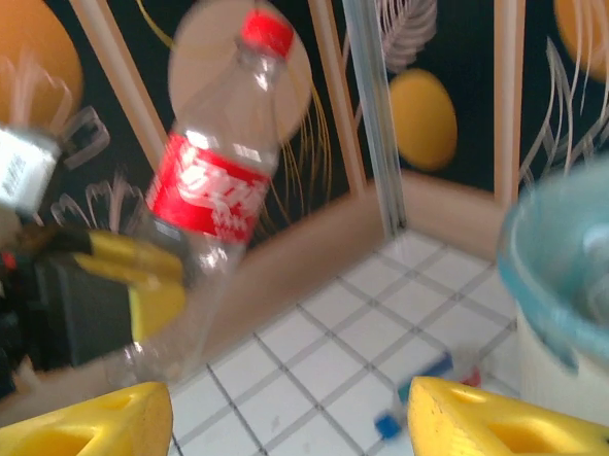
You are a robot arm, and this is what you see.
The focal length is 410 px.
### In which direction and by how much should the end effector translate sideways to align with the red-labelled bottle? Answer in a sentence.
Centering the tool tip on the red-labelled bottle calls for a sideways translation of 4.1 centimeters left.

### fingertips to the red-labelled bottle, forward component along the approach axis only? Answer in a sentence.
The fingertips would draw level with the red-labelled bottle after a forward move of 14.9 centimeters.

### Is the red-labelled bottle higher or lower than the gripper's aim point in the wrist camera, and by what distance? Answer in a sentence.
Measured in the wrist cam image, the red-labelled bottle's vertical distance from the end effector's aim line is 0.3 centimeters up.

